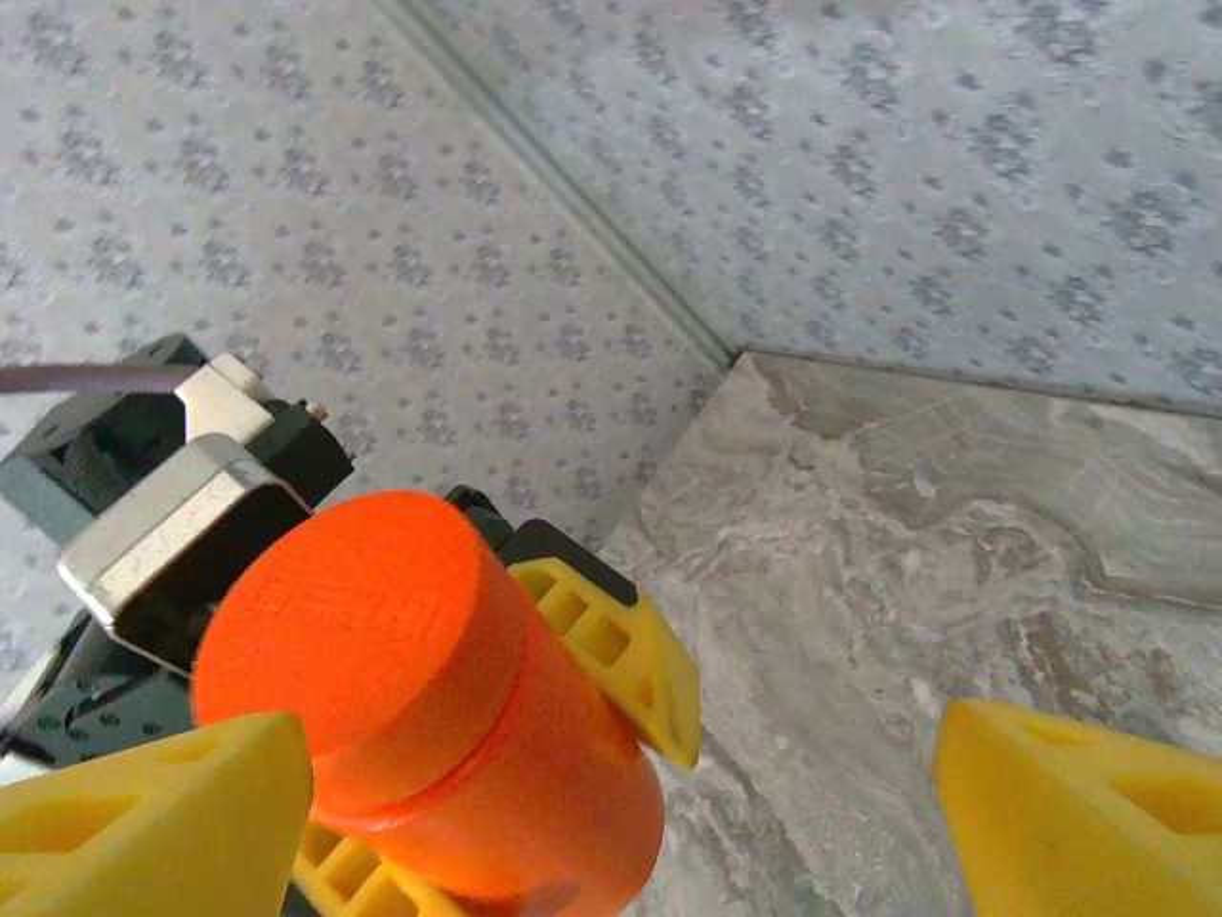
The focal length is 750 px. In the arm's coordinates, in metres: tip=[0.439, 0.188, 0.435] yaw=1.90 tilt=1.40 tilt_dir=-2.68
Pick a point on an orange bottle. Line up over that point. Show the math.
Orange bottle: pixel (468, 753)
Spot straight below the gripper: below the image
Offset right in the image ≈ -0.034 m
Offset up in the image ≈ 0.013 m
Image right, in the arm's axes = (cos(yaw), sin(yaw)) = (cos(1.90), sin(1.90)) = (-0.323, 0.946)
Image up, in the arm's axes = (-sin(yaw), cos(yaw)) = (-0.946, -0.323)
Move = offset right × image right + offset up × image up = -0.034 × (-0.323, 0.946) + 0.013 × (-0.946, -0.323) = (-0.001, -0.036) m
Goal = tip + move = (0.439, 0.188) + (-0.001, -0.036) = (0.438, 0.152) m
Distance to move = √((-0.001)² + (-0.036)²) = 0.036 m
Lined up already (within 0.02 m)? 0.036 ≥ 0.02, so no
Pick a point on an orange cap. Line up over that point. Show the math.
Orange cap: pixel (375, 625)
Spot straight below the gripper: below the image
Offset right in the image ≈ -0.031 m
Offset up in the image ≈ 0.022 m
Image right, in the arm's axes = (cos(yaw), sin(yaw)) = (cos(1.90), sin(1.90)) = (-0.323, 0.946)
Image up, in the arm's axes = (-sin(yaw), cos(yaw)) = (-0.946, -0.323)
Move = offset right × image right + offset up × image up = -0.031 × (-0.323, 0.946) + 0.022 × (-0.946, -0.323) = (-0.011, -0.036) m
Goal = tip + move = (0.439, 0.188) + (-0.011, -0.036) = (0.428, 0.152) m
Distance to move = √((-0.011)² + (-0.036)²) = 0.038 m
Lined up already (within 0.02 m)? 0.038 ≥ 0.02, so no
